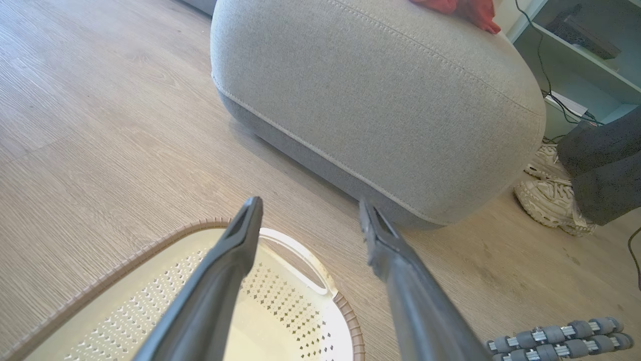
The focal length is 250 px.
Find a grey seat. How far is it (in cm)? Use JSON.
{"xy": [375, 101], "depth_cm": 35.5}
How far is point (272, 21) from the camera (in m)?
0.36
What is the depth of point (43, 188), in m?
0.37
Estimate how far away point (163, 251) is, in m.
0.24
